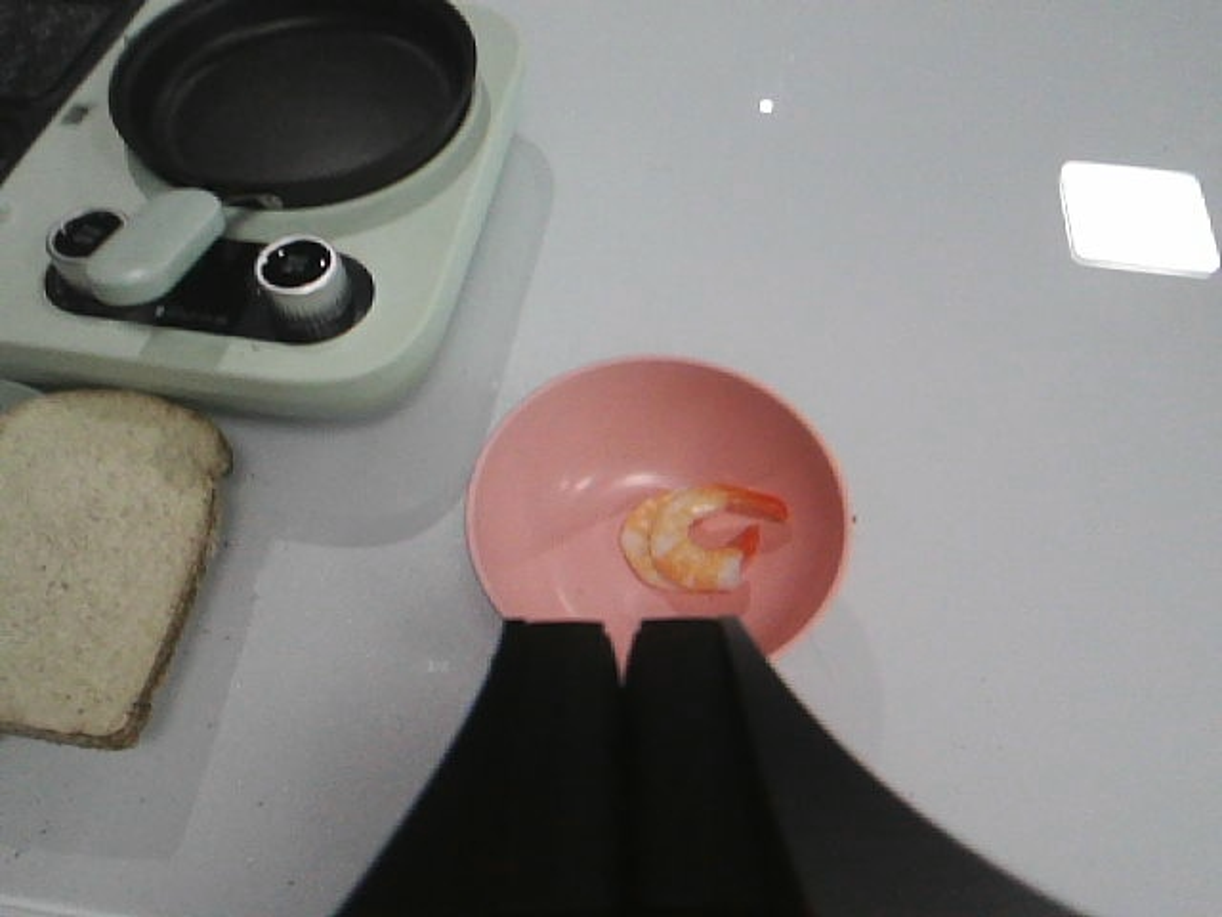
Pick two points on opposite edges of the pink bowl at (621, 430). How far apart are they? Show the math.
Real span: about 13.4 cm
Edge pixels: (466, 515), (845, 500)
Span in the image = sqrt((845 - 466)^2 + (515 - 500)^2) = 379 px
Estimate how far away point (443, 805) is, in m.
0.079
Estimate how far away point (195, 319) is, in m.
0.374
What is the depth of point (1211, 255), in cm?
47.5
